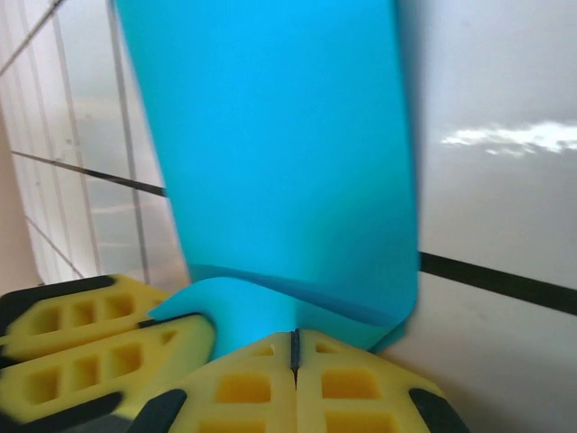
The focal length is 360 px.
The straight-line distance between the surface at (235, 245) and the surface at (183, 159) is 3.6 cm.
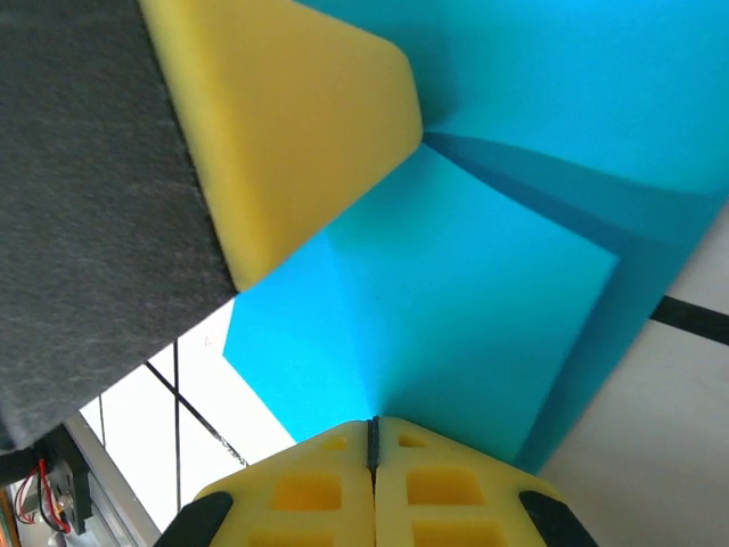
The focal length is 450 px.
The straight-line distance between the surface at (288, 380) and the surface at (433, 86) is 8.6 cm.
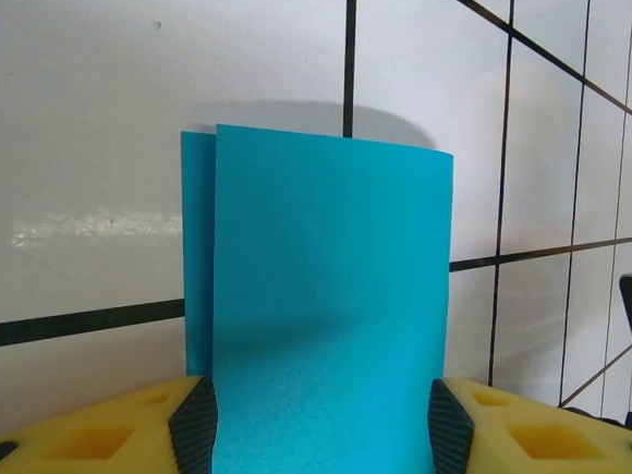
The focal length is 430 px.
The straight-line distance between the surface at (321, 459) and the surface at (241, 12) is 11.4 cm.
